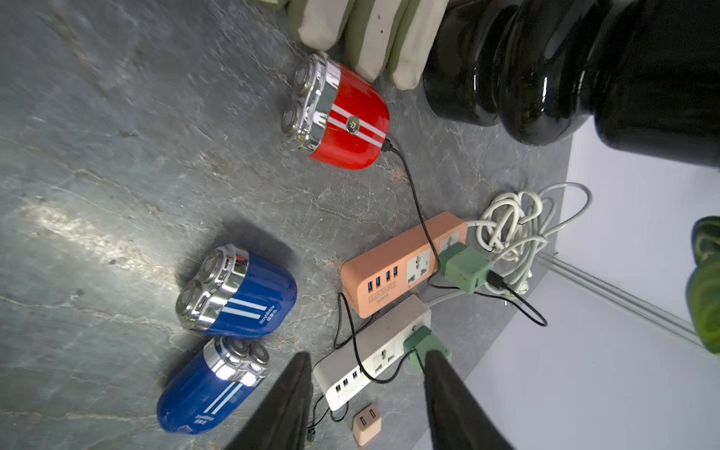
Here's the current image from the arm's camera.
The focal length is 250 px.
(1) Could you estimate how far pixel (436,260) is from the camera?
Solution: The camera is 28.8 cm from pixel (436,260).
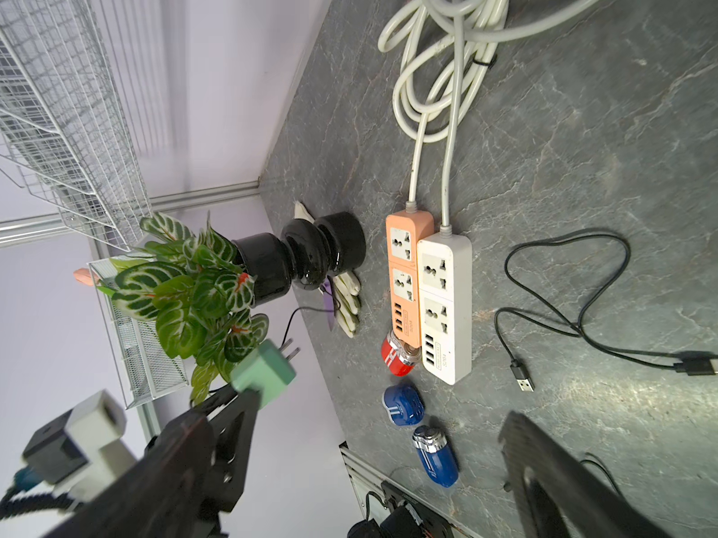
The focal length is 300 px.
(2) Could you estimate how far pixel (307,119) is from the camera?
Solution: The camera is 50.9 cm from pixel (307,119).
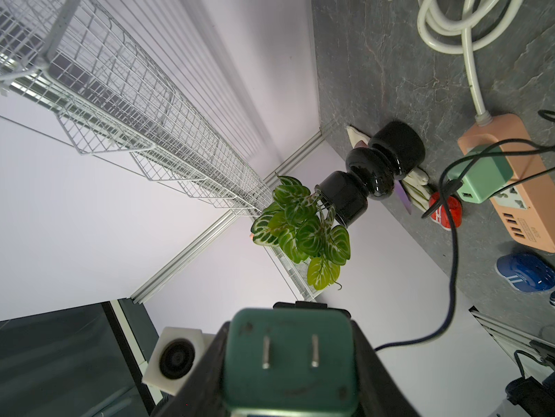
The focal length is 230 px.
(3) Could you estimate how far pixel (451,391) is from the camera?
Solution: The camera is 68.7 cm from pixel (451,391).
